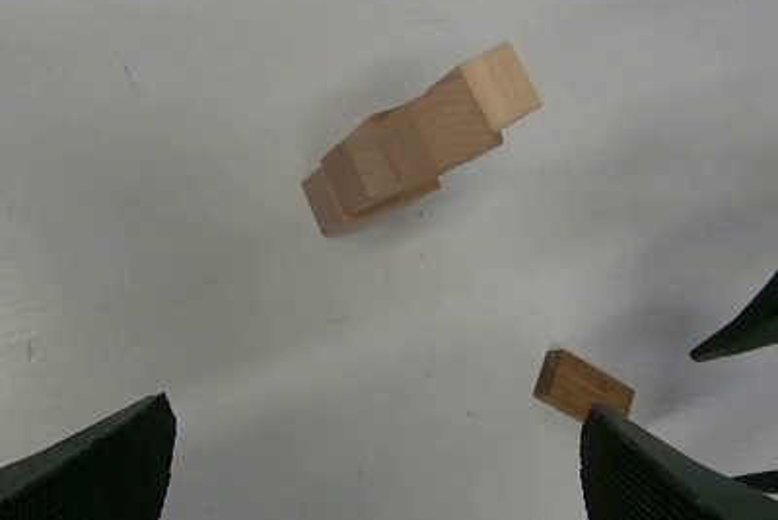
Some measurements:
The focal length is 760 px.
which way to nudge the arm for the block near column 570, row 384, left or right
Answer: Should be right.
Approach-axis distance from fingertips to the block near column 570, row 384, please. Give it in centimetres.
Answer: The block near column 570, row 384: 16.8 centimetres.
